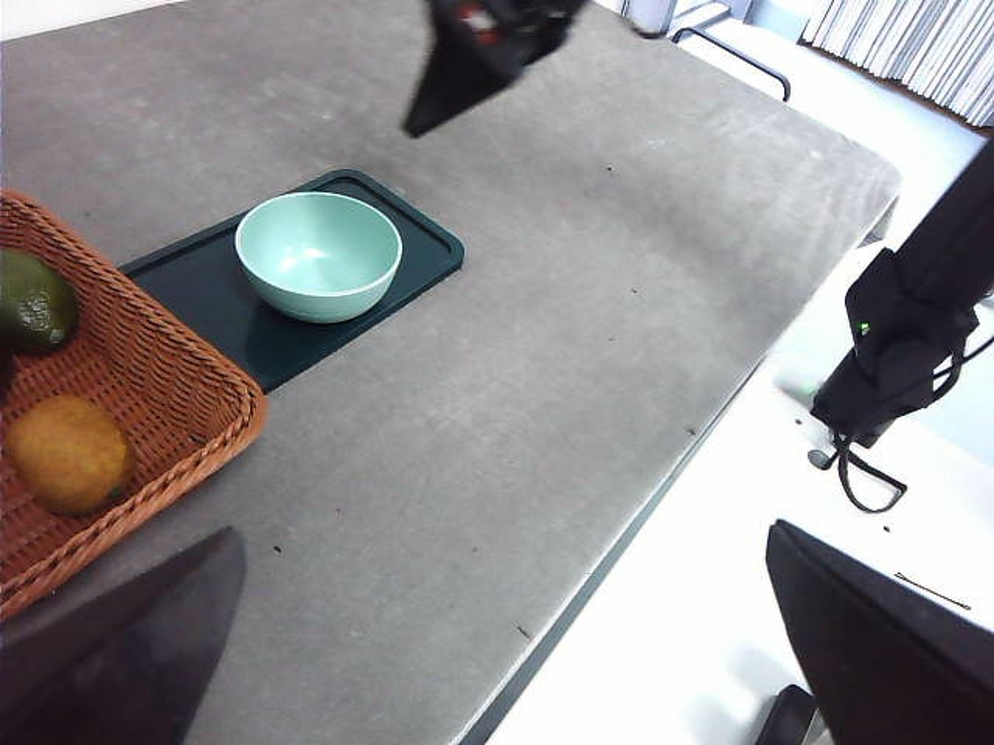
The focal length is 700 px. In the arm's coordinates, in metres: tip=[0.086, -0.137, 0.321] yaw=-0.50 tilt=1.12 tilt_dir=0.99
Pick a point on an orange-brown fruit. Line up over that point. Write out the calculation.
Orange-brown fruit: at (67, 450)
Where the gripper would land: below the image
Error right in the image ≈ -0.210 m
Error up in the image ≈ 0.177 m
Image right, in the arm's axes = (cos(yaw), sin(yaw)) = (cos(-0.50), sin(-0.50)) = (0.878, -0.479)
Image up, in the arm's axes = (-sin(yaw), cos(yaw)) = (0.479, 0.878)
Move = error right · image right + error up · image up = -0.210 · (0.878, -0.479) + 0.177 · (0.479, 0.878) = (-0.100, 0.256) m
Goal = tip + move = (0.086, -0.137) + (-0.100, 0.256) = (-0.014, 0.119) m
Length of the move = √((-0.100)² + 0.256²) = 0.275 m
Lined up already (within 0.02 m)? 0.275 ≥ 0.02, so no
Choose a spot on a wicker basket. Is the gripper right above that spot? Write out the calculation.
Wicker basket: at (173, 390)
Where the gripper would land: below the image
Error right in the image ≈ -0.181 m
Error up in the image ≈ 0.245 m
Image right, in the arm's axes = (cos(yaw), sin(yaw)) = (cos(-0.50), sin(-0.50)) = (0.878, -0.479)
Image up, in the arm's axes = (-sin(yaw), cos(yaw)) = (0.479, 0.878)
Move = error right · image right + error up · image up = -0.181 · (0.878, -0.479) + 0.245 · (0.479, 0.878) = (-0.042, 0.302) m
Goal = tip + move = (0.086, -0.137) + (-0.042, 0.302) = (0.044, 0.165) m
Length of the move = √((-0.042)² + 0.302²) = 0.305 m
Lined up (within 0.02 m)? 0.305 ≥ 0.02, so no
